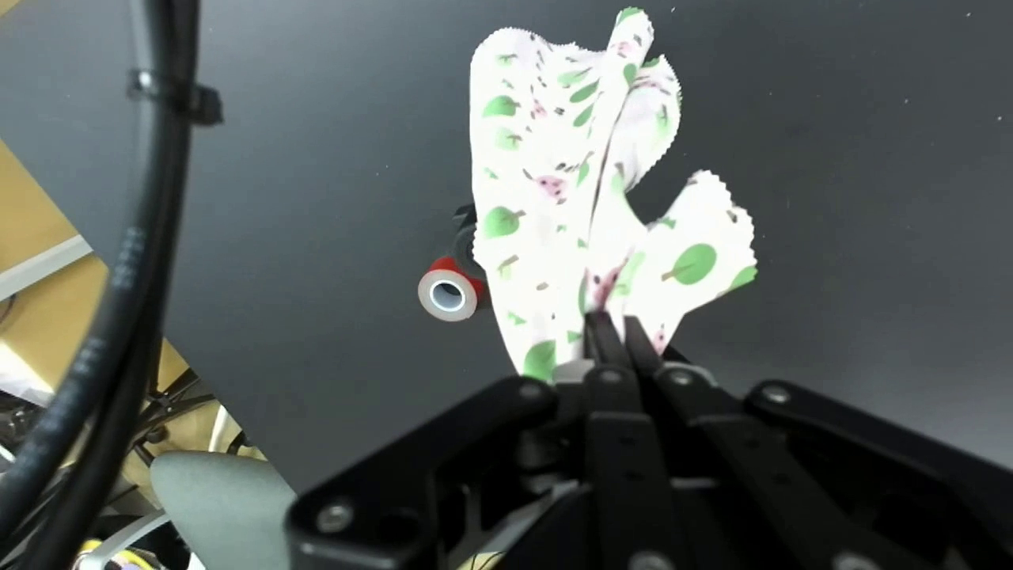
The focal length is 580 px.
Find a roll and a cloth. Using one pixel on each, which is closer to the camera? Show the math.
Roll: at (452, 291), depth ≈ 50.8 cm
Cloth: at (567, 279), depth ≈ 17.4 cm
Comparison: 17.4 < 50.8
Closer: cloth
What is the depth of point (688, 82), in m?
0.395
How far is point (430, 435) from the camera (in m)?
0.105
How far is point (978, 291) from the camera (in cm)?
42.8
